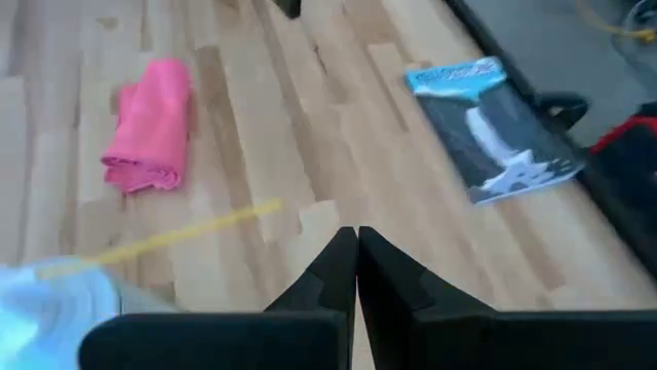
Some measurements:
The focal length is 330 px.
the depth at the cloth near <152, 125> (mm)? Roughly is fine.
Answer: 368
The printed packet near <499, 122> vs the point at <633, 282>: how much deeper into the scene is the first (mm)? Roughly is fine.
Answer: 90
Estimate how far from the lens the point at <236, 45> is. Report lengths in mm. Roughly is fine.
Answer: 492
